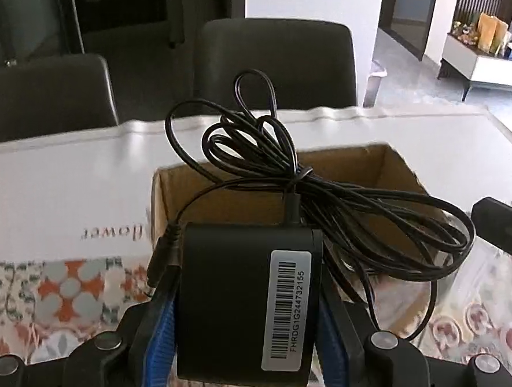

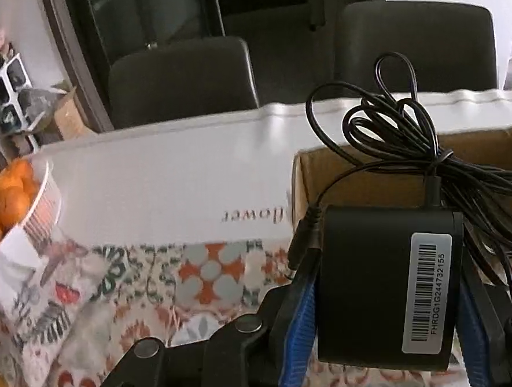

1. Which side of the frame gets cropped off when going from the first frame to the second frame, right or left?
right
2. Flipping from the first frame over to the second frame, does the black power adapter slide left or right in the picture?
right
